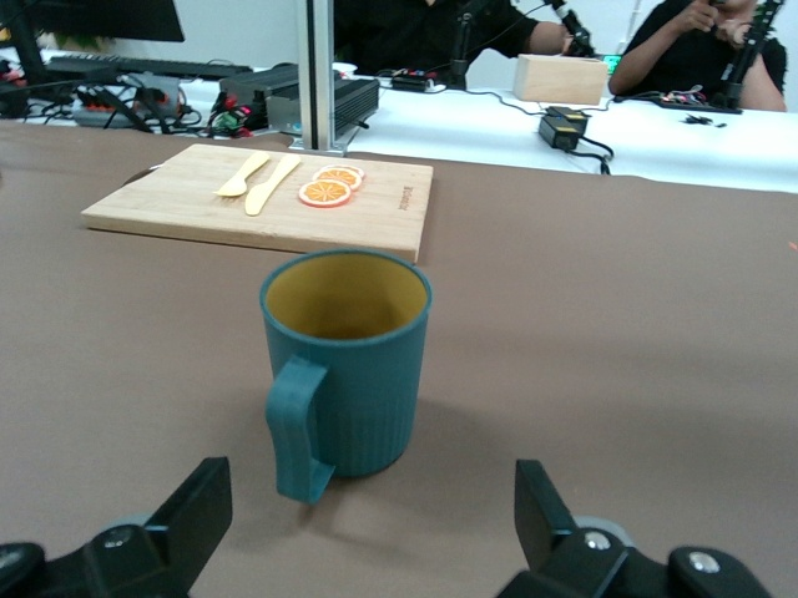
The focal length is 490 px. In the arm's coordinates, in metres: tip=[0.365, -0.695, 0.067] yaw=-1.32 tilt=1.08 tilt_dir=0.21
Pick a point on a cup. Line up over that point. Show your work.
Cup: at (350, 375)
Going straight down, the gripper lands at: (368, 596)
Offset right in the picture ~ -0.011 m
Offset up in the picture ~ 0.057 m
Picture right, in the arm's axes = (cos(yaw), sin(yaw)) = (cos(-1.32), sin(-1.32)) = (0.248, -0.969)
Picture up, in the arm's axes = (-sin(yaw), cos(yaw)) = (0.969, 0.248)
Move = offset right * picture right + offset up * picture up = -0.011 * (0.248, -0.969) + 0.057 * (0.969, 0.248) = (0.053, 0.025) m
New position = tip + move = (0.365, -0.695) + (0.053, 0.025) = (0.418, -0.670) m
Length of the move = sqrt(0.053**2 + 0.025**2) = 0.059 m
Lined up before the move (within 0.02 m)? 0.059 >= 0.02, so no
